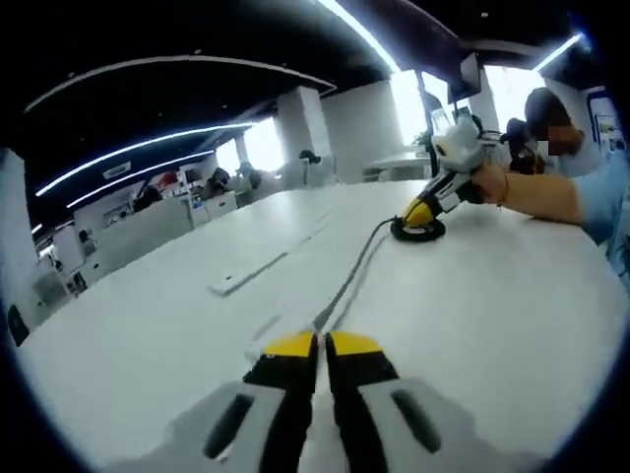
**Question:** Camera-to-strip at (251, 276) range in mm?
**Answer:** It's 293mm away.

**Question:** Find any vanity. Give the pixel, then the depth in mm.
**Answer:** I can't spot any vanity.

